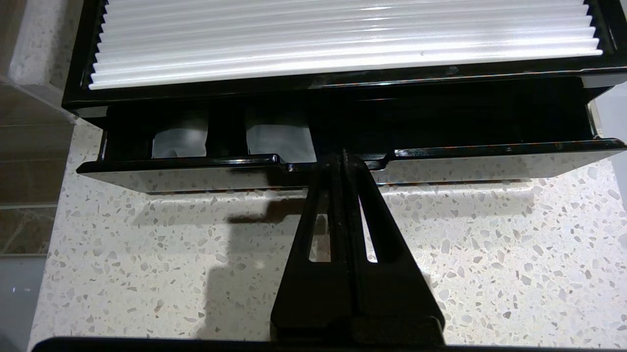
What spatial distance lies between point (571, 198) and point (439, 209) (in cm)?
6.9

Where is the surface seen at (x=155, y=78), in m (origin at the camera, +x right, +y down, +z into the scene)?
(-0.064, -0.041, 0.128)

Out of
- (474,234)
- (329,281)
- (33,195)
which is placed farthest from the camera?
(33,195)

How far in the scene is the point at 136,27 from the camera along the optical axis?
136mm

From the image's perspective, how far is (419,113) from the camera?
14.9 cm

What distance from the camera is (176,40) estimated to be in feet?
0.434

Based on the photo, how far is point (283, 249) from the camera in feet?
0.560

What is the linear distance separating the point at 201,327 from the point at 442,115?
16.2 cm

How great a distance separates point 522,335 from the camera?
0.511 ft

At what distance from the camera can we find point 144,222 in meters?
0.180

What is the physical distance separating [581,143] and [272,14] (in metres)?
0.130

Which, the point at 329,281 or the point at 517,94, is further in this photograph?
the point at 517,94

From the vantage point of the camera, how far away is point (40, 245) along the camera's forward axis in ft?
1.480

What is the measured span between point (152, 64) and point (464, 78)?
0.405 ft

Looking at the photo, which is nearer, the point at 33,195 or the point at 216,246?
the point at 216,246

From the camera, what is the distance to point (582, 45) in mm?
120

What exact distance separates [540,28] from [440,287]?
0.403 feet

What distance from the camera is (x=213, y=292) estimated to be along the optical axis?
168mm

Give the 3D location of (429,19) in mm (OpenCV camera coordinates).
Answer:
(46, -64, 127)

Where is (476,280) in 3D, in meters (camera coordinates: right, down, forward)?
(0.083, 0.052, 0.162)

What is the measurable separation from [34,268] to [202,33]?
1.630 feet

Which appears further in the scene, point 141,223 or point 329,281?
point 141,223

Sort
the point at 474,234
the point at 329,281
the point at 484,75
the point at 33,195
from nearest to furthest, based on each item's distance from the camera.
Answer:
the point at 329,281, the point at 484,75, the point at 474,234, the point at 33,195
